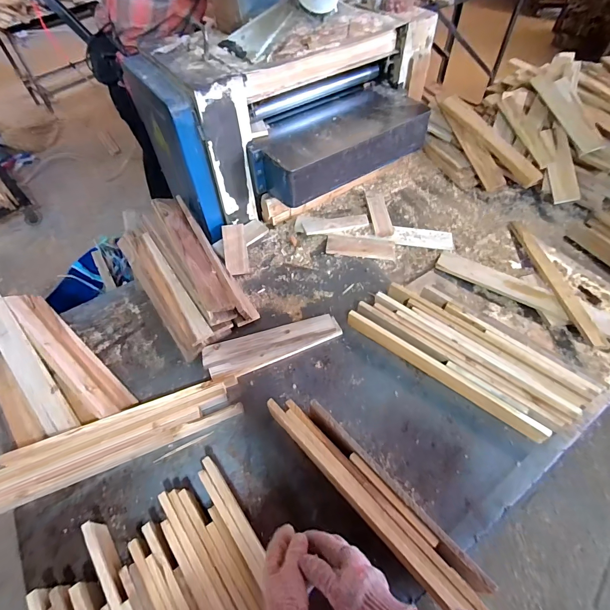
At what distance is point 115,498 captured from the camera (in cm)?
71.7

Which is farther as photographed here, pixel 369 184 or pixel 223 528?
pixel 369 184

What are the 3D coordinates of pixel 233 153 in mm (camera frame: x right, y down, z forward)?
(-195, -413, 964)

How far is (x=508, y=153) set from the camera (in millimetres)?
1172

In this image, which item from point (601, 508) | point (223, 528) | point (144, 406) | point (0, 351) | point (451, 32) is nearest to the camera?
point (223, 528)

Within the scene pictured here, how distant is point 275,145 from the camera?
0.966 meters

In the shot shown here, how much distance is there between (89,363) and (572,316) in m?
1.194

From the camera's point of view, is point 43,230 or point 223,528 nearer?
point 223,528

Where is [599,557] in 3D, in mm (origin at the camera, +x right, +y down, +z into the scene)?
(926, 792, 1110)

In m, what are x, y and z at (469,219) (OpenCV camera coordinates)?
(0.534, -0.278, 1.148)

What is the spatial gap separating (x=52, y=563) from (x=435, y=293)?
3.208ft

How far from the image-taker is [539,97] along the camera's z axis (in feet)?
4.001

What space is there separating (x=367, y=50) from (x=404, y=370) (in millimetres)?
908

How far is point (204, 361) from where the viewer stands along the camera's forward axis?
85.2 cm

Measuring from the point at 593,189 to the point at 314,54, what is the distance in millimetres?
1027

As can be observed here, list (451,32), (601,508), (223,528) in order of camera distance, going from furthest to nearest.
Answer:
(451,32) → (601,508) → (223,528)

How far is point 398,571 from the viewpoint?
0.624m

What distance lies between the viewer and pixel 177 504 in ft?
2.116

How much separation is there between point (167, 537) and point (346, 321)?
1.953 ft

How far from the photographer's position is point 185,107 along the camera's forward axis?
836 millimetres

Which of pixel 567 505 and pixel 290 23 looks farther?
pixel 567 505

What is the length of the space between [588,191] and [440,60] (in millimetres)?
1660

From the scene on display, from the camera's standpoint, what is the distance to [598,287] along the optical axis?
96.7cm
